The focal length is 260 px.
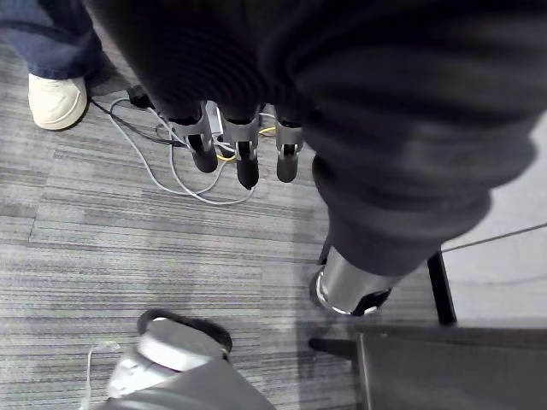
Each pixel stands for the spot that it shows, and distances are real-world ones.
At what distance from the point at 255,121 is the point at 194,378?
218 mm

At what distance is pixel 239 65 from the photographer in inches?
2.78

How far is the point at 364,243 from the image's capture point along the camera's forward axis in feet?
0.297

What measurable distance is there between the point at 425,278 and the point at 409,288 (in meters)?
0.077

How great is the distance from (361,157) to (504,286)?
80.1cm

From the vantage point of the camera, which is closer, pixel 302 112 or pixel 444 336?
pixel 302 112

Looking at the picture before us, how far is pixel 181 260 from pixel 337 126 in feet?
1.932

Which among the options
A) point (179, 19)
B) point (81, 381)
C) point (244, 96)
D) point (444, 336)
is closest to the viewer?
point (179, 19)

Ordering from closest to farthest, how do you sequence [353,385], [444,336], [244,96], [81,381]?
[244,96]
[444,336]
[81,381]
[353,385]

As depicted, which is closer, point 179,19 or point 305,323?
point 179,19

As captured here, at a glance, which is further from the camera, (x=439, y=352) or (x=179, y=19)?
(x=439, y=352)

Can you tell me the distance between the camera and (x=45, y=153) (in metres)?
0.570

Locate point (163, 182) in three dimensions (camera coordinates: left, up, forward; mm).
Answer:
(287, 83, 632)

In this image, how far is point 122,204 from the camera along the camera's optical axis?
1.921 ft

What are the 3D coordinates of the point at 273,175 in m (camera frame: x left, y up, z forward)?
(0.020, 0.116, 0.738)

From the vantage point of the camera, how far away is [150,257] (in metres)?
0.568

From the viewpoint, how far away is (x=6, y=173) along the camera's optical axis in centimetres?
53.4

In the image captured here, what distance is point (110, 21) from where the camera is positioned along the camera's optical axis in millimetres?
63

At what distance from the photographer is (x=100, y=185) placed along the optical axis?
0.584 metres

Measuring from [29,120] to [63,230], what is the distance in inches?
11.07

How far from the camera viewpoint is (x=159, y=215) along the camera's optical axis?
60.4 centimetres

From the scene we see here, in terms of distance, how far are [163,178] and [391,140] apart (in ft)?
2.173

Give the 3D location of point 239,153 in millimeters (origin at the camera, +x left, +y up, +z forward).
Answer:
(29, 44, 180)
